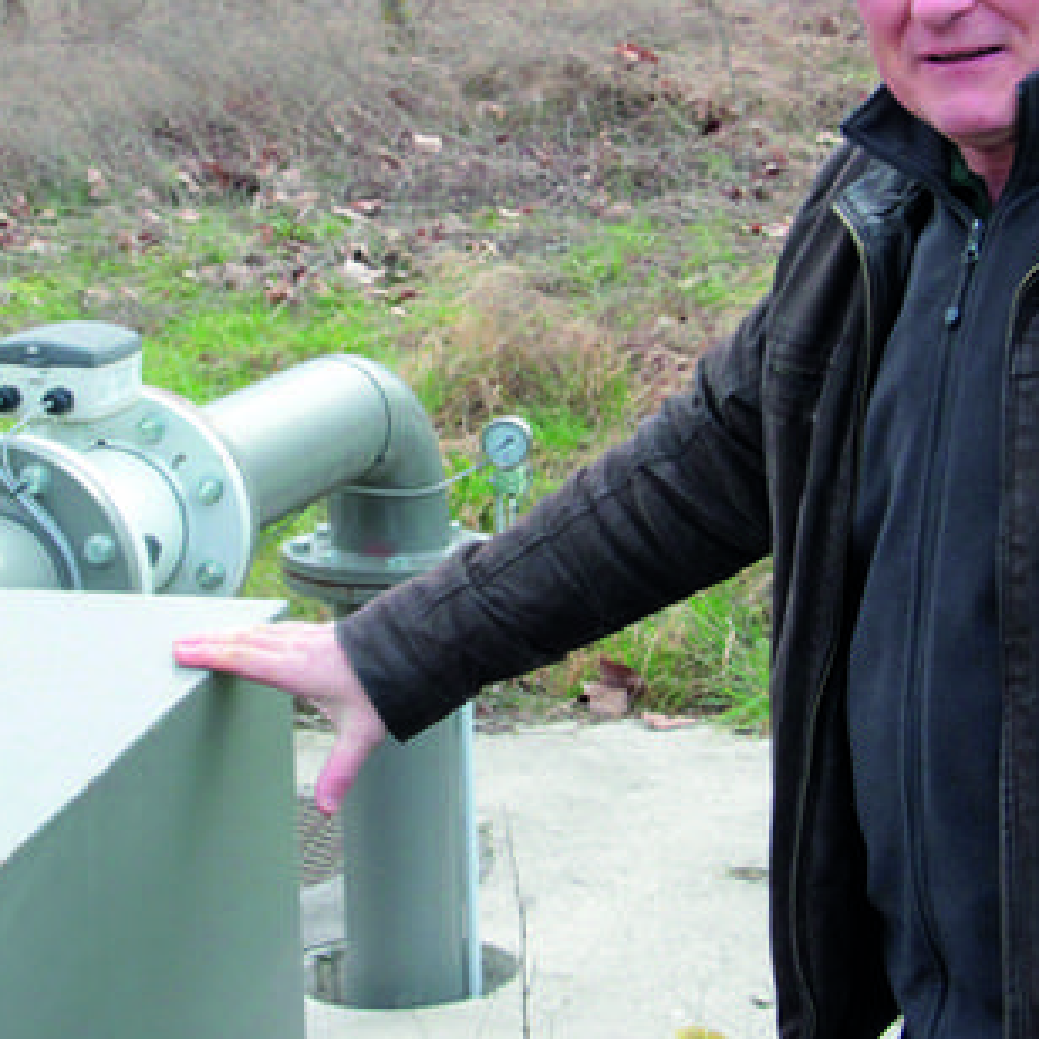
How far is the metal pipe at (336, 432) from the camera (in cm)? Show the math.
Edges: (231, 456), (426, 412)
Physical size: about 27.4 cm
Apparent size = sqrt((426 - 231)^2 + (456 - 412)^2) = 200 px
Focal length: about 2090 px
Distance from the camera = focal length * physical size / apparent size = 2090 * 27.4 / 200 = 286.3 cm
